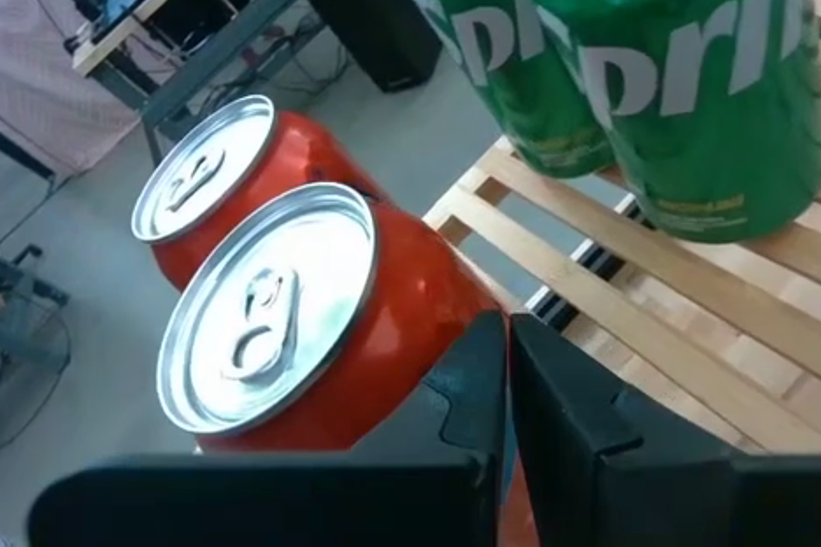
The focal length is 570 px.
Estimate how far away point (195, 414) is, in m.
0.100
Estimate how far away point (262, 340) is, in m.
0.105
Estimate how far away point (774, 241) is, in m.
0.190
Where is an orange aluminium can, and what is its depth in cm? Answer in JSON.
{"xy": [257, 151], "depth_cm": 14.9}
